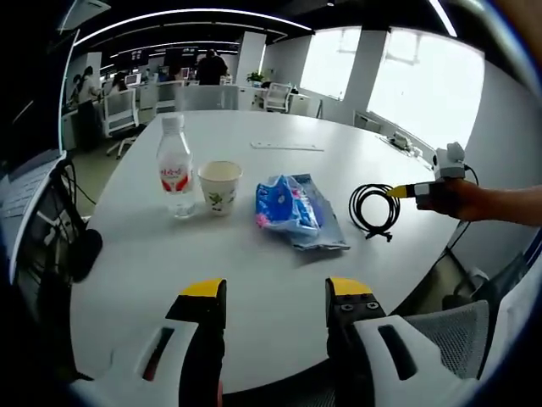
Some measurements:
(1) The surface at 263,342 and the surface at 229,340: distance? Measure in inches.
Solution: I get 1.6 in.
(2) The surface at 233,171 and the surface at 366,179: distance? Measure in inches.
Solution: I get 18.3 in.
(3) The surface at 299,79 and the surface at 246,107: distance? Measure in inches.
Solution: I get 85.9 in.
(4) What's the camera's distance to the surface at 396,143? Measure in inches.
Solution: Around 54.5 in.
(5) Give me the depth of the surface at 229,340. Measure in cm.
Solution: Its depth is about 15.8 cm.
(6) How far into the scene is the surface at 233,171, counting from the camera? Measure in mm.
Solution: Somewhere near 305 mm.
